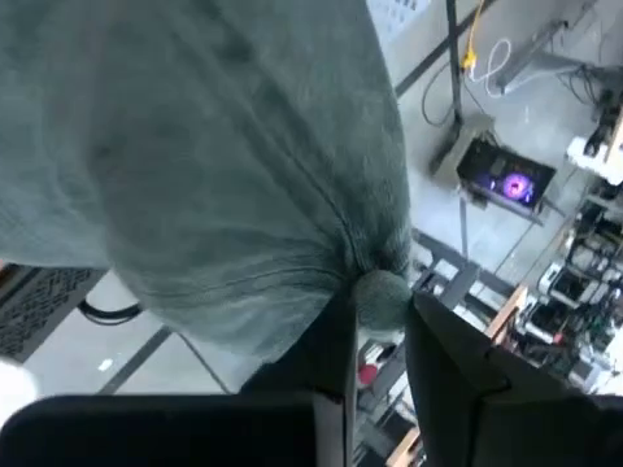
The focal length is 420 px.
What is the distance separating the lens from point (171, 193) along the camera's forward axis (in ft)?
0.416

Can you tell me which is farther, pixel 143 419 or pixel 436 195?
pixel 436 195

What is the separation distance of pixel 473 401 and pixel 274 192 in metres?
0.077

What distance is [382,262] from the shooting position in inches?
4.43

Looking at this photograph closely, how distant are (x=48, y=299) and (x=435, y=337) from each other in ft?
1.393

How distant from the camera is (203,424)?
35mm

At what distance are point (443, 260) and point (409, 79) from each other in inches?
46.22

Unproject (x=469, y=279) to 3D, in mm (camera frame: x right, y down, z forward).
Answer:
(928, 271, 2409)

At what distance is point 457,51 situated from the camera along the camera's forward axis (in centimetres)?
219.4

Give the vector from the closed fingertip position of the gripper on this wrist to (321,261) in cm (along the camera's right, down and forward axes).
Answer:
(-1.4, -1.2, 0.7)

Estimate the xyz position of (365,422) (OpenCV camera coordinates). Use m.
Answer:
(0.316, 1.102, 2.415)

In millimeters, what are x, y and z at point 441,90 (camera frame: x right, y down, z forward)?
(724, -795, 2284)

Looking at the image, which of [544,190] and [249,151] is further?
[544,190]

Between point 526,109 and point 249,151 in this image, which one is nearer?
point 249,151

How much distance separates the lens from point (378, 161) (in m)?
0.110

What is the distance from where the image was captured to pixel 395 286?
10.3cm

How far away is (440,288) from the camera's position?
2.722m

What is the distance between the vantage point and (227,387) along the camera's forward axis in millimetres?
2281

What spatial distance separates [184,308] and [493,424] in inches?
3.77

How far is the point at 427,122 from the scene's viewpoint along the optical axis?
236.1cm

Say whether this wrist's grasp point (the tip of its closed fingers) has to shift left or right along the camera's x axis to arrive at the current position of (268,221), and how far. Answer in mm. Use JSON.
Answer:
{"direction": "left", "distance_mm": 29}

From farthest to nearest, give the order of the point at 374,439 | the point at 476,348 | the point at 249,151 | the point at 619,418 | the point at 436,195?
the point at 436,195 > the point at 374,439 > the point at 249,151 > the point at 476,348 > the point at 619,418

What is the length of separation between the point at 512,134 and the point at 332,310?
347.3cm

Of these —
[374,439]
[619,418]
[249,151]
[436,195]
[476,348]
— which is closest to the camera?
[619,418]

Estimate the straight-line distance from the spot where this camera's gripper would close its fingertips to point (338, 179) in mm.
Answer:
35

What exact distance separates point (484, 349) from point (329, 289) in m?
0.053

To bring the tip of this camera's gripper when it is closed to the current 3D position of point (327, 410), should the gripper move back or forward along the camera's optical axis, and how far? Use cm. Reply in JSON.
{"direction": "back", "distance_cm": 6.2}
